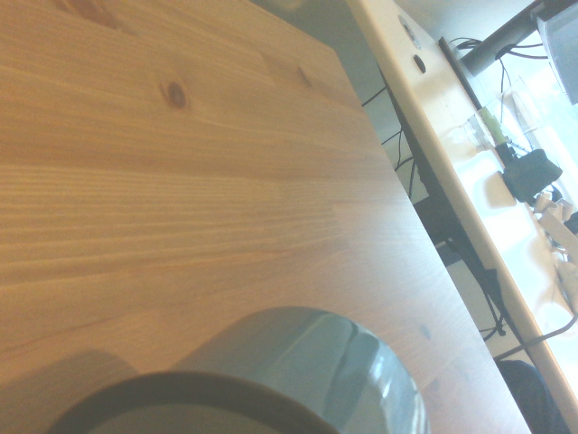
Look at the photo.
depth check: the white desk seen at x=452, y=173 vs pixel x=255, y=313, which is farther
The white desk seen at x=452, y=173.
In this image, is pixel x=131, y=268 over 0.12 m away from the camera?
Yep.
